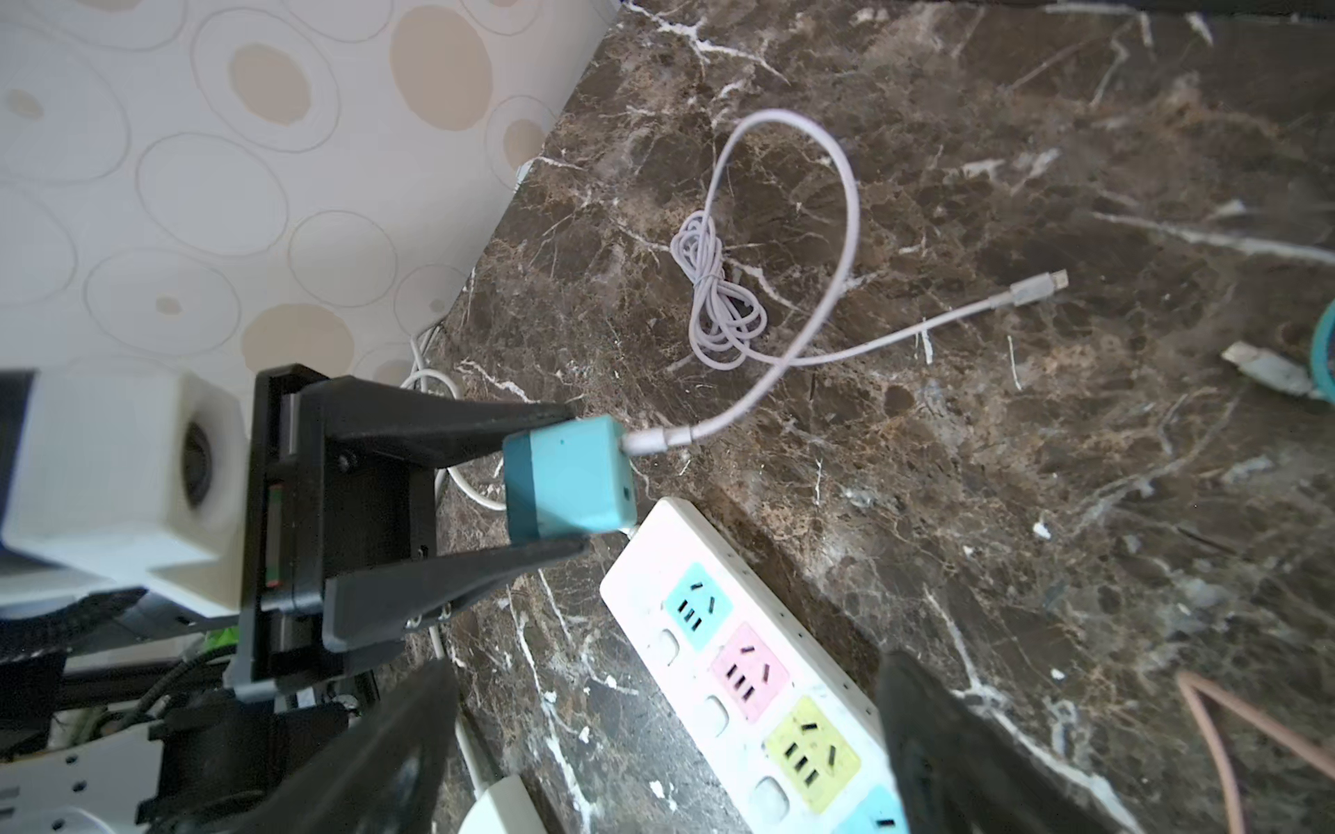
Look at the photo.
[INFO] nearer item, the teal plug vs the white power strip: the teal plug
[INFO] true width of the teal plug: 4.6 cm
